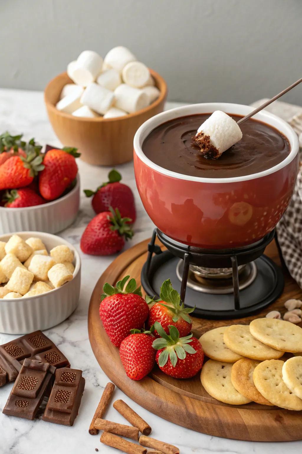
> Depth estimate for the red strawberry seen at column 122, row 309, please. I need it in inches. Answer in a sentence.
Judging by eye, the red strawberry seen at column 122, row 309 is 25.9 in from the camera.
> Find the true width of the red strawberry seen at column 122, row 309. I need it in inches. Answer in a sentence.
A grasp on the red strawberry seen at column 122, row 309 requires a jaw opening of about 1.6 in.
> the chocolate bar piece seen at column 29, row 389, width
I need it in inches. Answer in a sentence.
A grasp on the chocolate bar piece seen at column 29, row 389 requires a jaw opening of about 1.0 in.
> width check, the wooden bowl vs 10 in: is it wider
No
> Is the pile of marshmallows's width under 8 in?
Yes
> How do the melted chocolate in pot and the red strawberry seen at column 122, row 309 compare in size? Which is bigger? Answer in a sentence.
Looking at the melted chocolate in pot and the red strawberry seen at column 122, row 309, the one that is larger in reality is the melted chocolate in pot.
